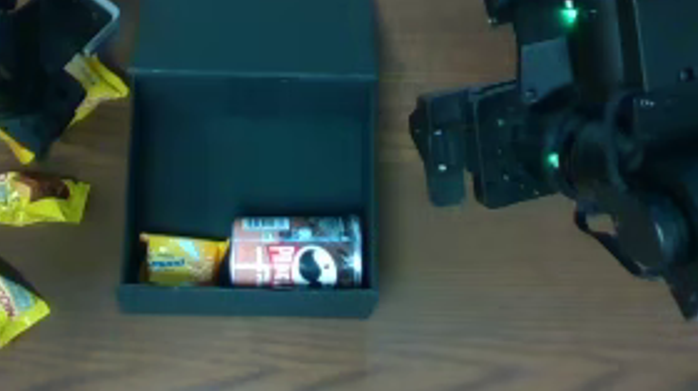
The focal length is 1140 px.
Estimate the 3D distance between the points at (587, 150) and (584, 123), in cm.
2.0
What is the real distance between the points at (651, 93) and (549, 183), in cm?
11.7
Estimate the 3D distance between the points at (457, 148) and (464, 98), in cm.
2.9
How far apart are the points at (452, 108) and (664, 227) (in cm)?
18.7
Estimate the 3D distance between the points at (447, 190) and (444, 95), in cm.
5.6
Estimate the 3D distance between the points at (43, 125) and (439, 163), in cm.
35.3
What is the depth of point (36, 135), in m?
0.87
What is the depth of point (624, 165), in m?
0.53
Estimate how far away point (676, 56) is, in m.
0.49
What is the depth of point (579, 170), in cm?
56.4
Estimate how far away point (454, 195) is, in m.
0.65
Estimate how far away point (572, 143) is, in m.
0.58
